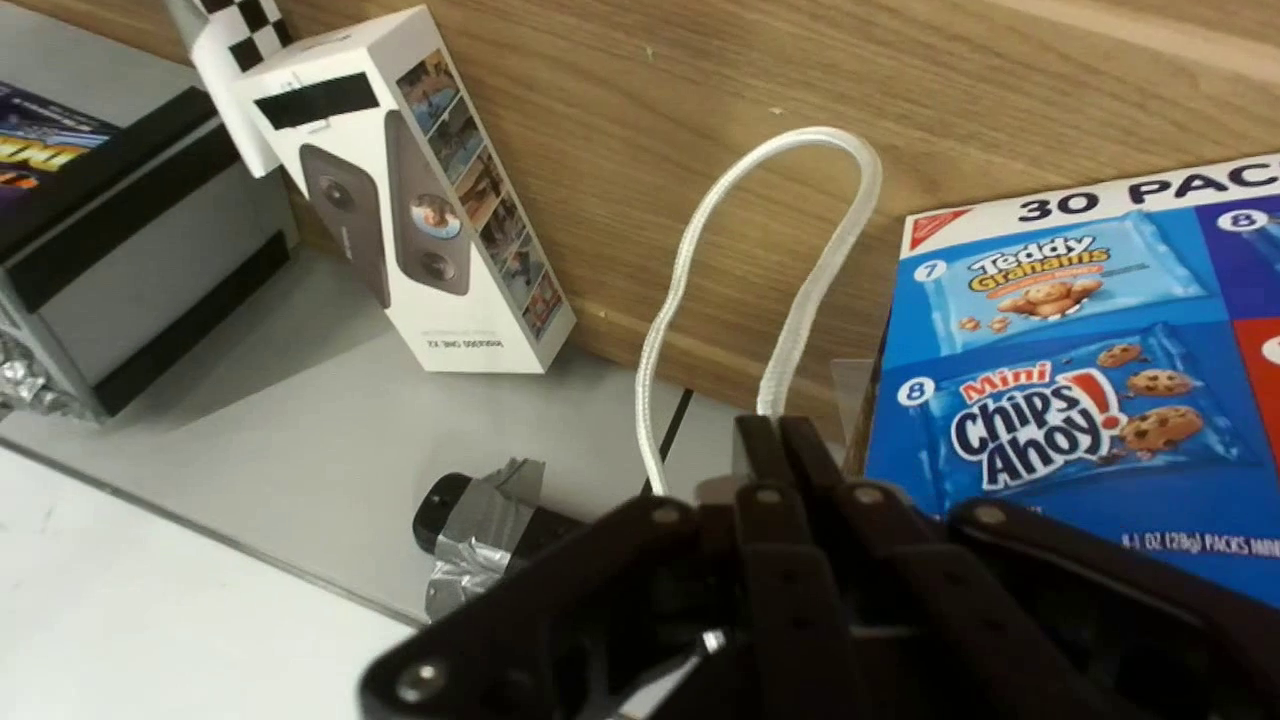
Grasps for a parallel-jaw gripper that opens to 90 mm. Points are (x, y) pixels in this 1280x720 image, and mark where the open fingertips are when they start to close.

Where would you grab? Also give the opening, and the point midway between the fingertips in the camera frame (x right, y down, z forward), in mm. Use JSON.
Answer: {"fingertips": [[694, 178], [736, 205]], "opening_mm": 28, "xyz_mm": [42, -100, 424]}

